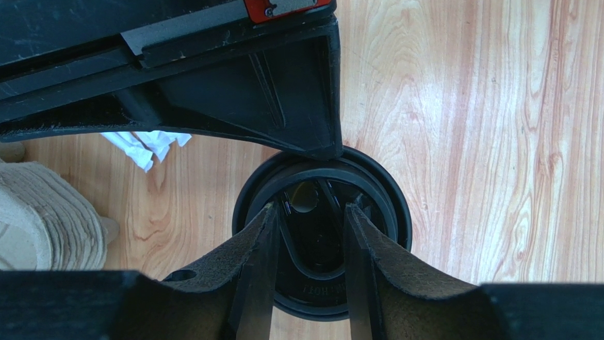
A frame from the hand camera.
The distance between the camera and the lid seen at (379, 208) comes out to 15.4cm.
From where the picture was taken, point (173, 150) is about 27.7cm away.
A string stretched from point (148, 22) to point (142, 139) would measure 22.7cm.
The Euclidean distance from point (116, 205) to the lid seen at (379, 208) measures 23.2cm.
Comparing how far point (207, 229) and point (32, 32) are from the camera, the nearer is point (32, 32).
